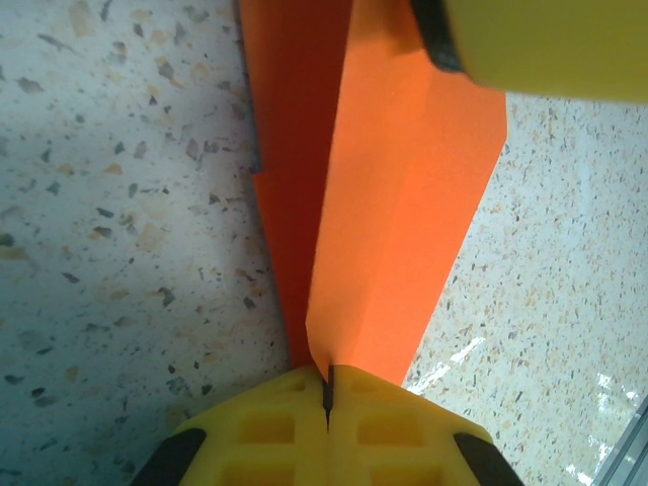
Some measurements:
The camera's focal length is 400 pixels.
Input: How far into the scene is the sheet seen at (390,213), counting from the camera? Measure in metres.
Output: Around 0.098m.
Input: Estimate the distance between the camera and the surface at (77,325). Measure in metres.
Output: Around 0.065m.
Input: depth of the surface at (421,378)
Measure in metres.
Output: Around 0.120m.
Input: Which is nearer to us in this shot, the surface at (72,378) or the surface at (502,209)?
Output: The surface at (72,378).
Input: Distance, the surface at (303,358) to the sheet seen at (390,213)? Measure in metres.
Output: Around 0.041m.
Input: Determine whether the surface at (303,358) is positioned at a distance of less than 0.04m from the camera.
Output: No.
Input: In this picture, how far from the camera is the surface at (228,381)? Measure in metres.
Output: Around 0.082m.
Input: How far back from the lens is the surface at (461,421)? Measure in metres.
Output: Around 0.066m.
